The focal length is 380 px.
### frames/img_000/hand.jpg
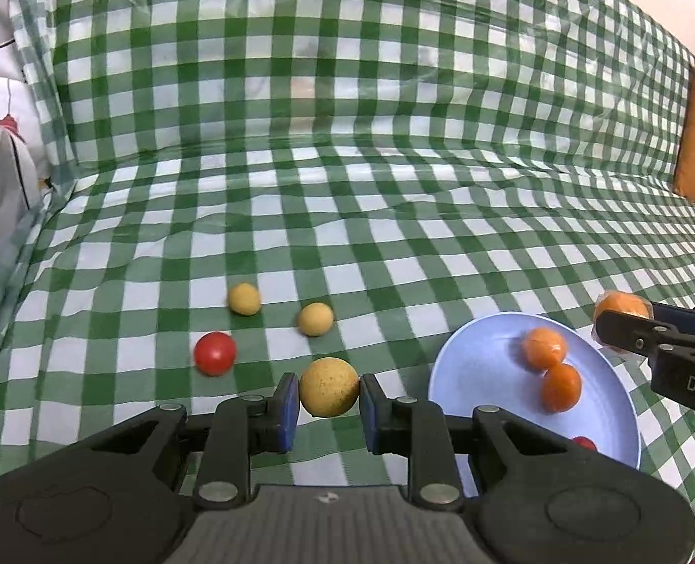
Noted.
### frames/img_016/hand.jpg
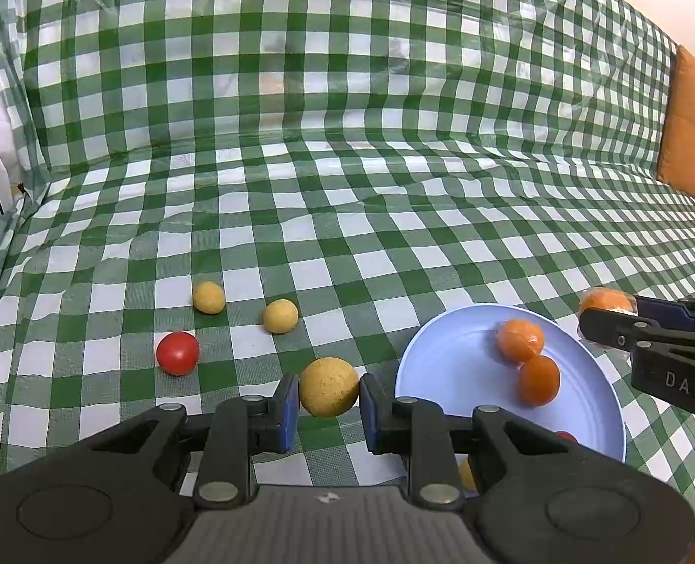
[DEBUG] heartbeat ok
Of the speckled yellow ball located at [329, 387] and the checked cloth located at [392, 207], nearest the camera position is the speckled yellow ball.
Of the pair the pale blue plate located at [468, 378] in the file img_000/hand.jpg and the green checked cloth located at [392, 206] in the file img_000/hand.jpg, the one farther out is the green checked cloth.
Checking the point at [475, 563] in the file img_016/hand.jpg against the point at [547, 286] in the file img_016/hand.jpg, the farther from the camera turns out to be the point at [547, 286] in the file img_016/hand.jpg.
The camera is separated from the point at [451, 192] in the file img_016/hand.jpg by 0.465 meters.
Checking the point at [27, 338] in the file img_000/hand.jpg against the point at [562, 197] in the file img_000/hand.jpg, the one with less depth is the point at [27, 338] in the file img_000/hand.jpg.
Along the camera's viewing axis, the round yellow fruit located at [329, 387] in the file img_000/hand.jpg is 0.142 meters out.
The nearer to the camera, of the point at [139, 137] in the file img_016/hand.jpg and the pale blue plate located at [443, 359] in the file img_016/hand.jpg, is the pale blue plate located at [443, 359] in the file img_016/hand.jpg.
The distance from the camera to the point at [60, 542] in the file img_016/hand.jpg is 0.034 meters.
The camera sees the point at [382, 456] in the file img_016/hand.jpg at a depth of 0.226 meters.
